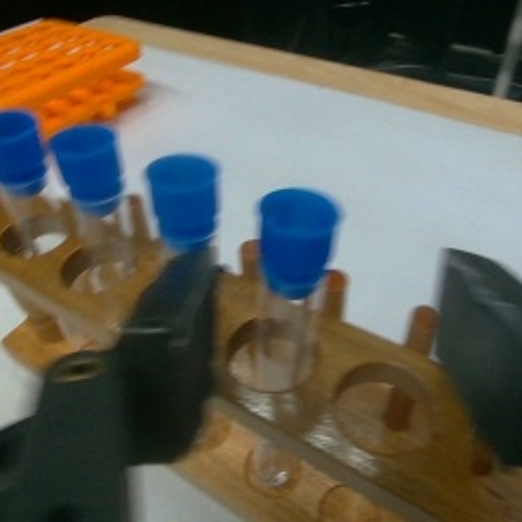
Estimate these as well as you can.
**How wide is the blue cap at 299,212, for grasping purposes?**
12 millimeters

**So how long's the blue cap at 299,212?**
I'd guess 19 millimeters.

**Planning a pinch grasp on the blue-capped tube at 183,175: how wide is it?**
14 millimeters

